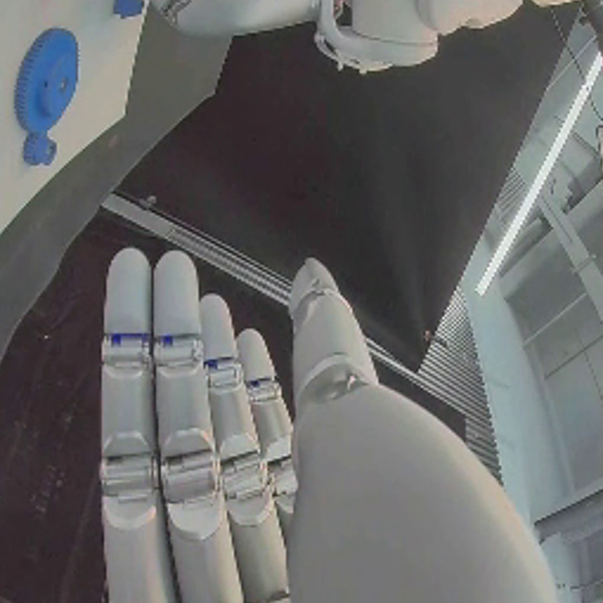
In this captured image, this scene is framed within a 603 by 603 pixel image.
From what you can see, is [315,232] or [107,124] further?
[315,232]

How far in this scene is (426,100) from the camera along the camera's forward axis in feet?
3.525

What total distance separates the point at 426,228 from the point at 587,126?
2.735 m

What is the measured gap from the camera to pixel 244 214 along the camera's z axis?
3.596 feet

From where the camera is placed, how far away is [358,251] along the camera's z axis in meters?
1.219

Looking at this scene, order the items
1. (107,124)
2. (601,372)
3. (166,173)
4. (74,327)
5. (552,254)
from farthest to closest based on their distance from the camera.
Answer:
(552,254) → (601,372) → (166,173) → (74,327) → (107,124)

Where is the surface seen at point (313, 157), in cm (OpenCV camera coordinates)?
(3.1, -39.7, 108.5)

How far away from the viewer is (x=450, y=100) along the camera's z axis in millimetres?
1084

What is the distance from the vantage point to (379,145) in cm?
110.5

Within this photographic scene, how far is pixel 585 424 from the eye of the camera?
5.872 feet

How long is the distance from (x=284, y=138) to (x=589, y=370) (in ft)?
8.932

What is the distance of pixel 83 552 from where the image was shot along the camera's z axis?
55.0 centimetres

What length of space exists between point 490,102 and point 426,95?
30.5 cm

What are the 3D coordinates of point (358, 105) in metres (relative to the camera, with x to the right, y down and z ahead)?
(0.174, -0.549, 1.051)

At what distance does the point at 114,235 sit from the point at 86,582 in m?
0.714

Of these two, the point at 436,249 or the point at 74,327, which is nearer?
the point at 74,327

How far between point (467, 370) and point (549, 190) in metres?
2.136

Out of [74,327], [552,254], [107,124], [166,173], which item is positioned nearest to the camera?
[107,124]

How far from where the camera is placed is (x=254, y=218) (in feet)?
3.640

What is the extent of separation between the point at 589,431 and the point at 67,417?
304.8cm

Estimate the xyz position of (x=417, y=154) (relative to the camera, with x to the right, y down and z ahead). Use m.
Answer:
(0.415, -0.460, 1.140)

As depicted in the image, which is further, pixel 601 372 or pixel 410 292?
pixel 601 372

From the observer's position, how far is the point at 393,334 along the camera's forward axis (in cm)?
134.4
